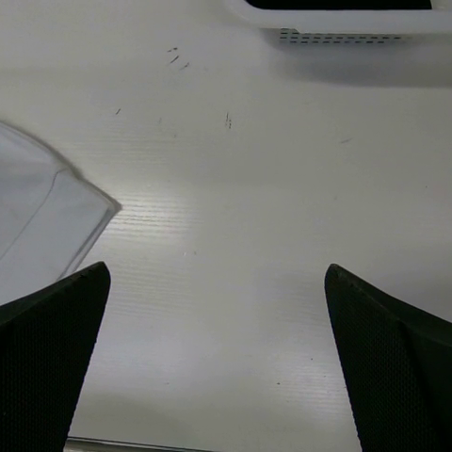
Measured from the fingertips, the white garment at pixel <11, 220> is 333 millimetres away.
